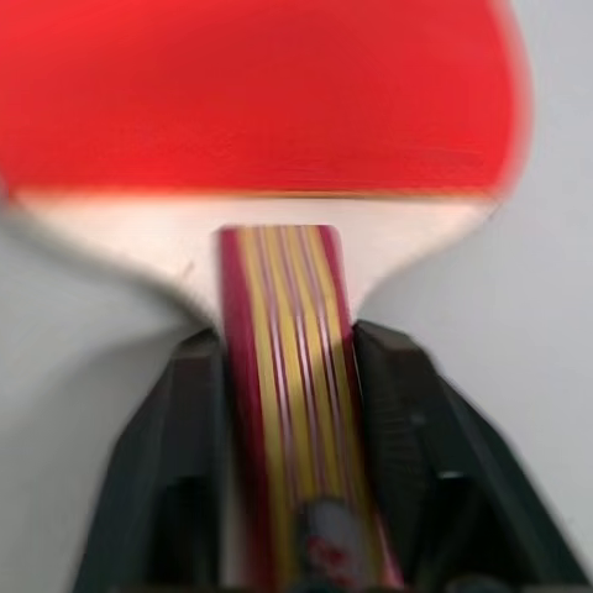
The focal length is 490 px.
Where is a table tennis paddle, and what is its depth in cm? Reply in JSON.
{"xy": [142, 126], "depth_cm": 10.3}
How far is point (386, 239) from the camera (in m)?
0.108
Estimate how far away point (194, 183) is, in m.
0.103
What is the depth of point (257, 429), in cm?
8.1
